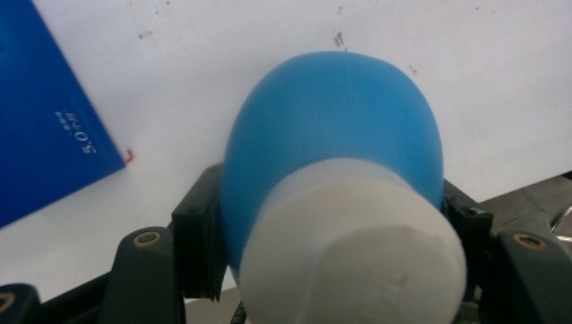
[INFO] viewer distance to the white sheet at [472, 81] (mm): 217
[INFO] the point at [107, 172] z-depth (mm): 217
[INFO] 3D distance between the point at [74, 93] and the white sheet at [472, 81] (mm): 295
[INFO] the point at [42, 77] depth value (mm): 192
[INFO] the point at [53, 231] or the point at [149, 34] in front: point at [149, 34]
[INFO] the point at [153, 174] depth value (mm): 243
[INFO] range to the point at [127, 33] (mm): 214
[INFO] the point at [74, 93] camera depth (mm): 214
